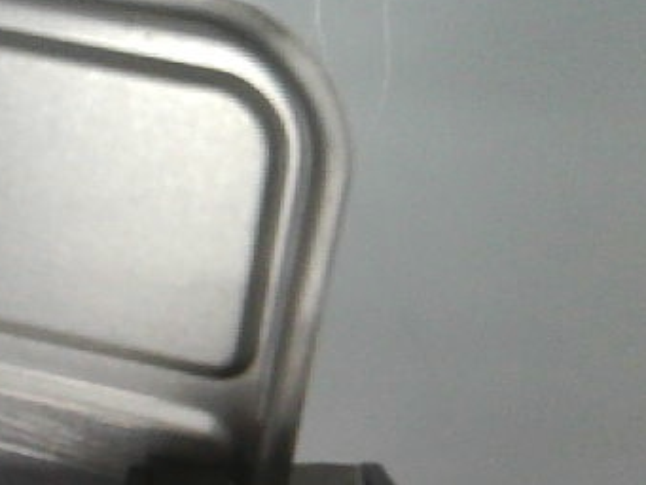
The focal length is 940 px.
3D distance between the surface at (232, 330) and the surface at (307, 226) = 0.7 inches
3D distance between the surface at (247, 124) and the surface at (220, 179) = 0.3 inches
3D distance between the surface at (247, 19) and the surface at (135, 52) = 0.6 inches
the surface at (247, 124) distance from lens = 4.4 inches
